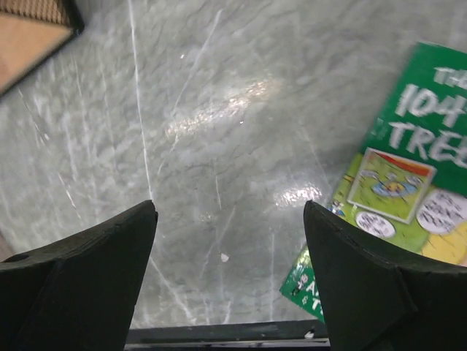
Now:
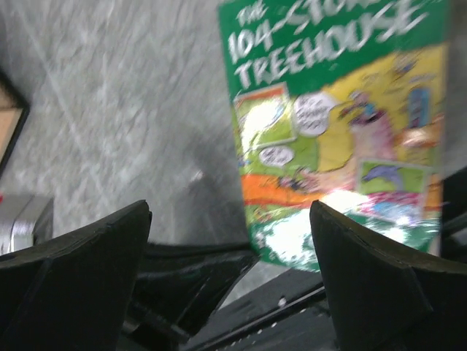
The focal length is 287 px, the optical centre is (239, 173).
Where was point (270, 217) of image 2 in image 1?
hidden
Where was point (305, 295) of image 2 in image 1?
hidden
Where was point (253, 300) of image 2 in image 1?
[279, 324]
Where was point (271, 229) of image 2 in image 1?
hidden
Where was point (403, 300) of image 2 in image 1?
on the gripper
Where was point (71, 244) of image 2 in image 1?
on the gripper
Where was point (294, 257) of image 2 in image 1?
hidden
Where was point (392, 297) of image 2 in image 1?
on the gripper
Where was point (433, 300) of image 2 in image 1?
on the gripper
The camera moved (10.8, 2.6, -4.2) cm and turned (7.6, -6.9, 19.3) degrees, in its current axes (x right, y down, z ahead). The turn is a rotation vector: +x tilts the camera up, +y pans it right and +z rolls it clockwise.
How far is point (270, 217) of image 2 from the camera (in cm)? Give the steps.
Same point in image 1: hidden, so can't triangulate
Depth by eye ≈ 21.9 cm
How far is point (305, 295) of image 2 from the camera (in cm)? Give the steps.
Same point in image 1: hidden, so can't triangulate
Depth by eye ≈ 26.8 cm
